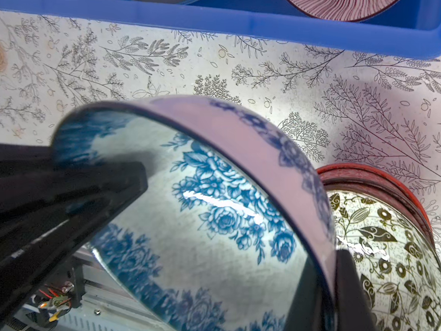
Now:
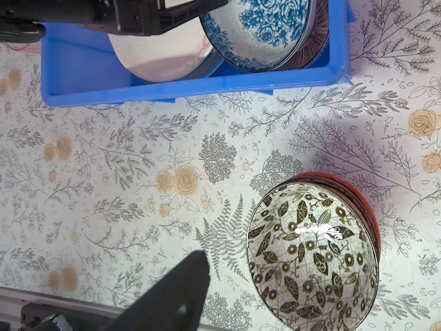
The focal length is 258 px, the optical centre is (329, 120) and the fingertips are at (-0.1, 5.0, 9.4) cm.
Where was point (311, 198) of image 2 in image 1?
[349, 193]
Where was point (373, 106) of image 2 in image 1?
[437, 81]
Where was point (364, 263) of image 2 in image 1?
[408, 278]
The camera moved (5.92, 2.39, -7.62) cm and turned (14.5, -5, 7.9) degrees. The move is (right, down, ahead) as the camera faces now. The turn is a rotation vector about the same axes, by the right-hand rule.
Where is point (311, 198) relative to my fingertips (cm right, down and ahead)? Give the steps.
Same point in image 1: (349, 193)
Lens distortion: small
Corrected for the turn = (349, 193) rotated by (-14.5, 5, -7.9) degrees = (392, 266)
Parallax in x = 392 - 311 = 81 px
Pixels from centre = 392 - 329 = 63 px
Depth = (focal length * move right - pixels from centre * move ahead) / parallax = (258 * 5.92 - 63 * (-7.62)) / 81 = (1527.36 - (-480.06)) / 81 = 2007.42 / 81 = 24.8 cm
Right of the camera: about -1.8 cm
Down from the camera: about 7.1 cm
Offset = (right, down, depth) - fingertips = (-1.8, 7.1, 24.8) - (-0.1, 5.0, 9.4) = (-1.7, 2.1, 15.4) cm
Between the fingers? no
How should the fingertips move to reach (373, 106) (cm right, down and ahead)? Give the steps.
Same point in image 1: (437, 81)
Lens distortion: small
Corrected for the turn = (437, 81) rotated by (-14.5, 5, -7.9) degrees = (461, 130)
Parallax in x = 461 - 373 = 88 px
Pixels from centre = 461 - 329 = 132 px
Depth = (focal length * move right - pixels from centre * move ahead) / parallax = (258 * 5.92 - 132 * (-7.62)) / 88 = (1527.36 - (-1005.84)) / 88 = 2533.2 / 88 = 28.8 cm
Right of the camera: about 4.9 cm
Down from the camera: about -1.4 cm
Offset = (right, down, depth) - fingertips = (4.9, -1.4, 28.8) - (-0.1, 5.0, 9.4) = (5.0, -6.4, 19.4) cm
Between the fingers? no
